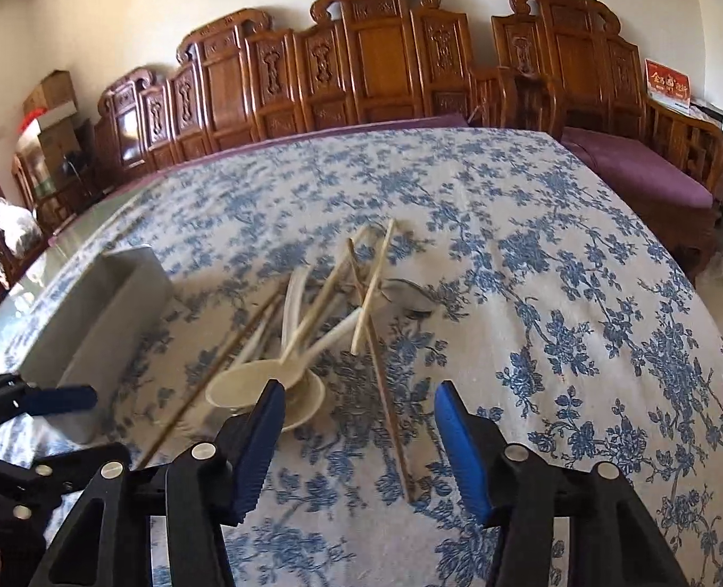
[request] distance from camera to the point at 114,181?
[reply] 148.1 cm.
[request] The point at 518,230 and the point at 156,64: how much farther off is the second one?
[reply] 84.0 cm.
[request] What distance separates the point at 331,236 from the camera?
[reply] 33.5 cm.
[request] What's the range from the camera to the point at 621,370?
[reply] 16.6 cm.
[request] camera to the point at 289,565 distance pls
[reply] 11.9 cm.
